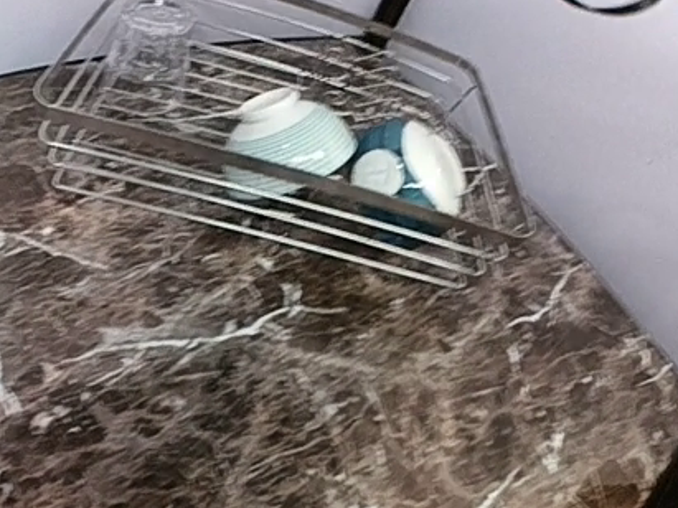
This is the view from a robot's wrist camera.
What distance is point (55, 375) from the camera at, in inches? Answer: ~13.4 inches.
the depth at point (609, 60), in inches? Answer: ~25.2 inches.
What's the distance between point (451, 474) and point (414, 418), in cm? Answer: ~5.2 centimetres.
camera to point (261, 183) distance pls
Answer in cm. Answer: ~42.2 centimetres.
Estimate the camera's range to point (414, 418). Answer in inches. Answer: ~16.7 inches.
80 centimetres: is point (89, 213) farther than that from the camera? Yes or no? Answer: No.
